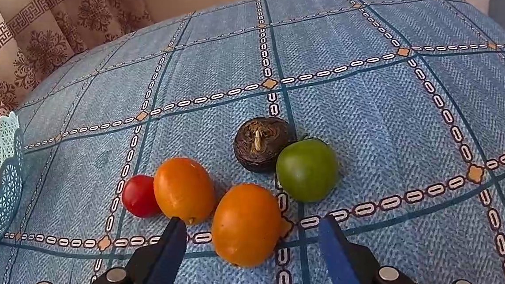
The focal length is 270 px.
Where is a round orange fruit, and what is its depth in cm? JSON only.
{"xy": [185, 193], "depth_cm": 14.7}
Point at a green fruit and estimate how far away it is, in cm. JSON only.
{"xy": [307, 165], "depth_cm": 14.0}
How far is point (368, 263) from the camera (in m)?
0.08
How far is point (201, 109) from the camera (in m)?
0.23
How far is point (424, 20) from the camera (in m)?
0.24
